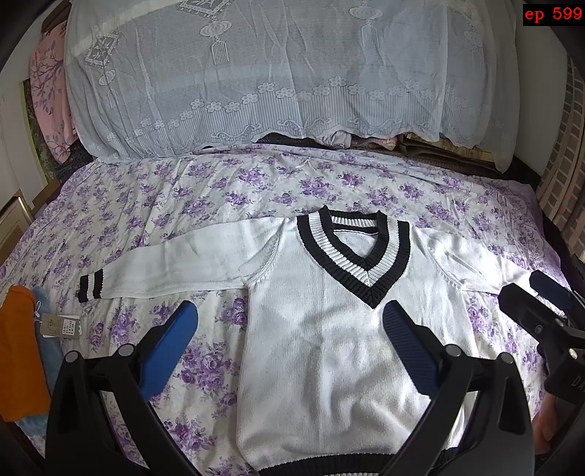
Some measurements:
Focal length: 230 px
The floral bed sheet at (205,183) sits 51cm from the camera.
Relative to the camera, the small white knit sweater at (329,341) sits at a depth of 25cm.
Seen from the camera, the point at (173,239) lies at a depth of 38cm.
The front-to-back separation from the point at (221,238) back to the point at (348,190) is 13cm.
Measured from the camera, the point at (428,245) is 38cm away.
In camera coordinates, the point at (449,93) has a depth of 45cm.
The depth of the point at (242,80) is 55cm.
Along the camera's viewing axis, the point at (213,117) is 63cm out.
